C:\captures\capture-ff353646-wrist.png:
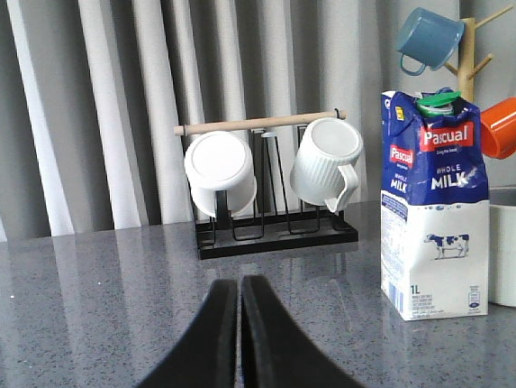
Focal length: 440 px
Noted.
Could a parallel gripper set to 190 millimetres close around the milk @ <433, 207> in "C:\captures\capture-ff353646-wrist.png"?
Yes.
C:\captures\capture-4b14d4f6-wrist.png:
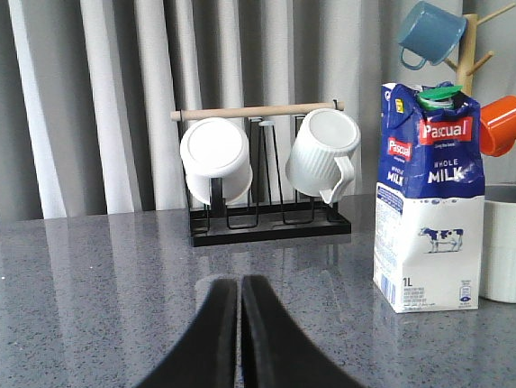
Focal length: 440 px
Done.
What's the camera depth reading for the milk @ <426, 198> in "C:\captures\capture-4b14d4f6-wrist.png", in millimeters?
It's about 368 millimetres away.
